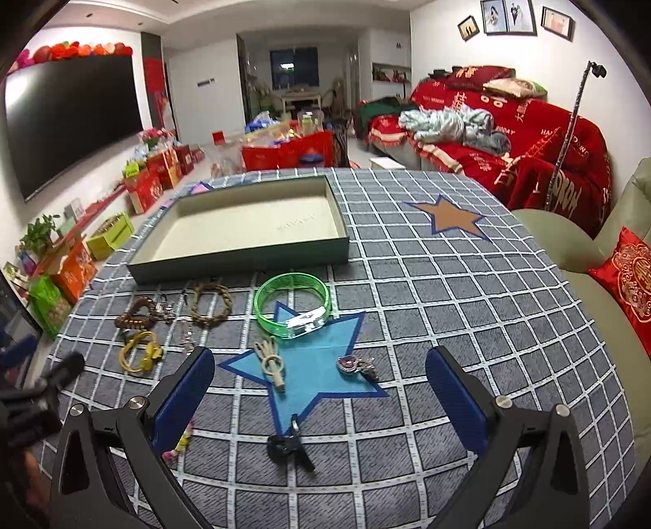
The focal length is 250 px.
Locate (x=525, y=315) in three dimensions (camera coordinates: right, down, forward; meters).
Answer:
(0.235, 0.042, 0.211)

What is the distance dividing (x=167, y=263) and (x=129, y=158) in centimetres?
292.9

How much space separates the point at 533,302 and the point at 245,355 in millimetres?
331

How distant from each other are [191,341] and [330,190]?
294mm

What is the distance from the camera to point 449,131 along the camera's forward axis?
3.831 feet

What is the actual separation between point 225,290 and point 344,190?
0.303 meters

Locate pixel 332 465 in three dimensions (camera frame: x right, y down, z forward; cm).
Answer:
(0.9, 12.6, 13.5)

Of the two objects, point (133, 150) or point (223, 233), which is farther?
point (133, 150)

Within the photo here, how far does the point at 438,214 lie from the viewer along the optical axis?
1.237 ft

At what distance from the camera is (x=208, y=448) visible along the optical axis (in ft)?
0.463

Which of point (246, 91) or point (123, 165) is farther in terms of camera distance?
point (246, 91)

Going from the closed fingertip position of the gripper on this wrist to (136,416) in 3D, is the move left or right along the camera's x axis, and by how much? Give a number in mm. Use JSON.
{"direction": "left", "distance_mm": 56}

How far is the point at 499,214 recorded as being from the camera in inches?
15.04

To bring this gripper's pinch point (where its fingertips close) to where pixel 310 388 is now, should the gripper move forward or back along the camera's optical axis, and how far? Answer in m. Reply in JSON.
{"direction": "forward", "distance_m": 0.052}

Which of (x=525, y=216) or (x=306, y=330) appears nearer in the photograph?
(x=306, y=330)

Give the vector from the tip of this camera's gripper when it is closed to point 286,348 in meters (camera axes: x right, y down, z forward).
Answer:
(-0.029, 0.024, 0.080)

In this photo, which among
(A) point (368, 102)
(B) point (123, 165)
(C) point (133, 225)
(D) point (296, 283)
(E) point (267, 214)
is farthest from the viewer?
(A) point (368, 102)

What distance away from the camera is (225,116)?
146.68 inches

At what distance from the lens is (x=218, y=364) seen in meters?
0.197

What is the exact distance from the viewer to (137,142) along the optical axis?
81.86 inches

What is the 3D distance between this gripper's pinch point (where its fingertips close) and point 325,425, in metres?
0.075

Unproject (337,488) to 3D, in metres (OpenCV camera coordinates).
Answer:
(0.012, 0.138, 0.122)

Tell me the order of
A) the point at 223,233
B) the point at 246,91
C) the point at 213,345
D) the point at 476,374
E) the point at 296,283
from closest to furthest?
the point at 476,374 < the point at 213,345 < the point at 296,283 < the point at 223,233 < the point at 246,91

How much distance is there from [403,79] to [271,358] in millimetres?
5221

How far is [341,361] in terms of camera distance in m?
0.192

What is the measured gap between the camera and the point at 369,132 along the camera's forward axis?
88.39 inches

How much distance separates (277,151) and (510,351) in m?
0.829
